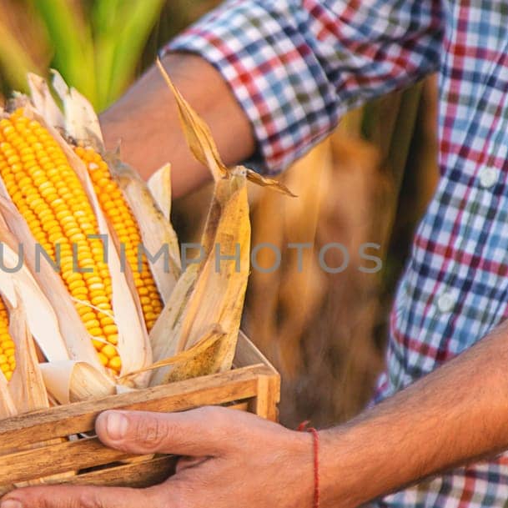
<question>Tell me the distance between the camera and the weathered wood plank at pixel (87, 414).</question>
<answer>Around 102cm</answer>
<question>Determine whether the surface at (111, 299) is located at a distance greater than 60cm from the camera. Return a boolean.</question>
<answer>True</answer>
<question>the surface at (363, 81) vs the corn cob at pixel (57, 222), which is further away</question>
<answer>The surface at (363, 81)</answer>
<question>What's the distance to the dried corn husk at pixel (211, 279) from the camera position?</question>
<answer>Around 108cm</answer>
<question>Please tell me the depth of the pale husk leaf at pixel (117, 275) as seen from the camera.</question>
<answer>Around 113cm</answer>
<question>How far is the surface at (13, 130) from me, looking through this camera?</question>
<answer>Around 120cm</answer>
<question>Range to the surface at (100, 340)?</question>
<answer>Around 111cm</answer>
